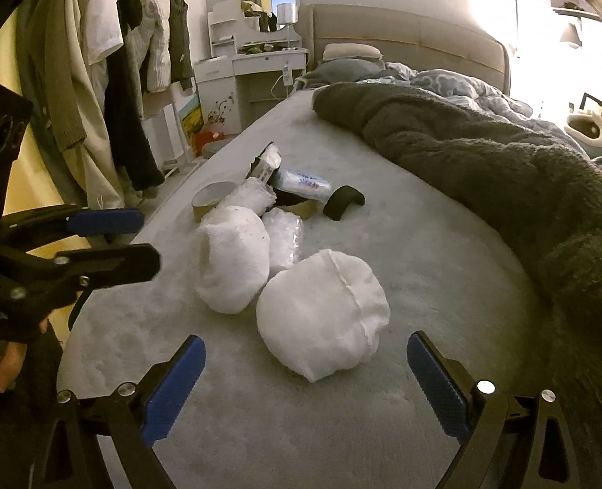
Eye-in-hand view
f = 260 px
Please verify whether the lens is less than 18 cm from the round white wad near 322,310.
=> yep
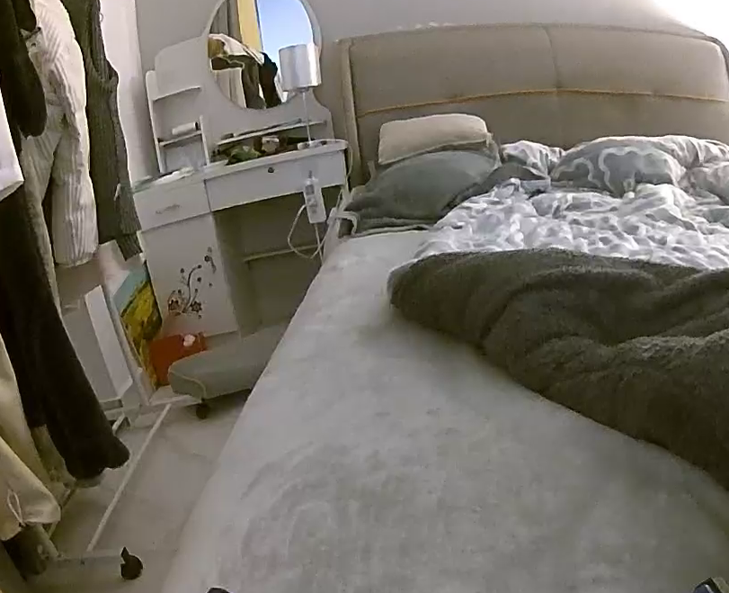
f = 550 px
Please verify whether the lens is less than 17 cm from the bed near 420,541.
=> nope
